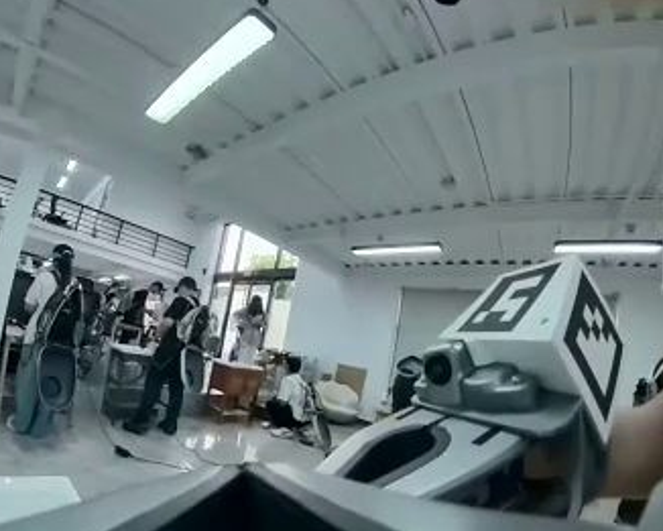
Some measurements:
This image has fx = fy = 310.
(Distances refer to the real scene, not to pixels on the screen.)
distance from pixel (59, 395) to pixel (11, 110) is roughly 8.4 ft
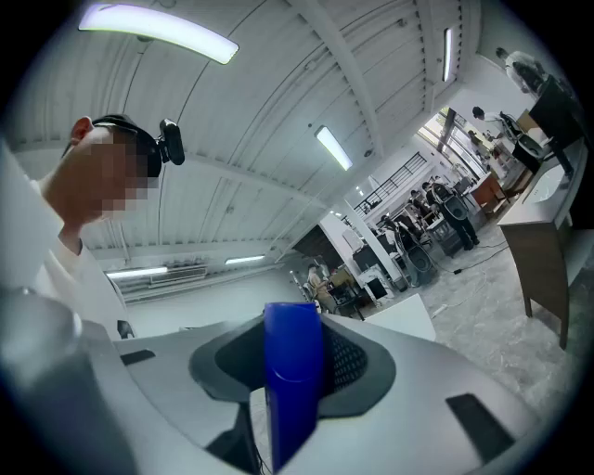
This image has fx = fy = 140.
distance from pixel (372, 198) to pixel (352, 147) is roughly 23.0 ft
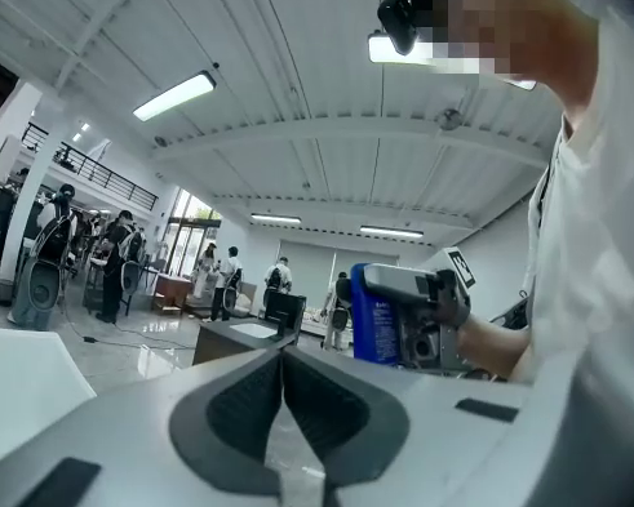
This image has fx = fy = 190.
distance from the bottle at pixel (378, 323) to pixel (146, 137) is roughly 12.8 ft
